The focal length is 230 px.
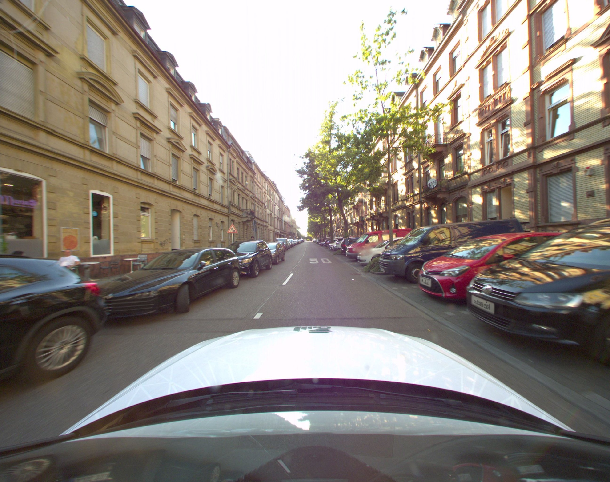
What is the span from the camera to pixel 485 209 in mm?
13881

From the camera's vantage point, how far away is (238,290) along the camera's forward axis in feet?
24.0

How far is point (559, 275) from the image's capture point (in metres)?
2.87

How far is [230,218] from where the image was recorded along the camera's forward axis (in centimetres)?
2632

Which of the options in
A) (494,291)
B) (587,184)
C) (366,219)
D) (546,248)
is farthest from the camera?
(366,219)

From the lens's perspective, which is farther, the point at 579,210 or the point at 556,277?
the point at 579,210

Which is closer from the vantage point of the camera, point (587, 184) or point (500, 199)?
point (587, 184)

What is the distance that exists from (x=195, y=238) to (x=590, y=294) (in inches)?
812

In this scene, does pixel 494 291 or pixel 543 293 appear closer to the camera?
pixel 543 293

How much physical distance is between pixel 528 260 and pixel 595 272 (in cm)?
109

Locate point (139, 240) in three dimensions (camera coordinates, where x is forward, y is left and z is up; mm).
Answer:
(12290, 9131, -27)

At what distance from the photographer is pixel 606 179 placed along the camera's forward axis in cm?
829

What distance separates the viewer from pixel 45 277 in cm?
277

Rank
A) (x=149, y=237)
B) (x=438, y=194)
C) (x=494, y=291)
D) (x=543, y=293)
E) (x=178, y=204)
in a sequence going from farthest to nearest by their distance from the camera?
1. (x=438, y=194)
2. (x=178, y=204)
3. (x=149, y=237)
4. (x=494, y=291)
5. (x=543, y=293)

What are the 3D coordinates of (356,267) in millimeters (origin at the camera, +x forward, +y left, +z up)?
(12302, -2553, -1490)

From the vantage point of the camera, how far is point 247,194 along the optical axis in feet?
111

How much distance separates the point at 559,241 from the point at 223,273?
7.76 metres

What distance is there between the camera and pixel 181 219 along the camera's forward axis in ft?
54.2

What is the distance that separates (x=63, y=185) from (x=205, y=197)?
460 inches

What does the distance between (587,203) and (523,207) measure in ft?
8.04

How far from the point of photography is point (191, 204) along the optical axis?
58.7ft

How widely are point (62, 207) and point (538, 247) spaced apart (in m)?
14.1

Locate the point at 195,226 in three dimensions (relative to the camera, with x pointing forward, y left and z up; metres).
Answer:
(19.01, 9.44, 1.03)
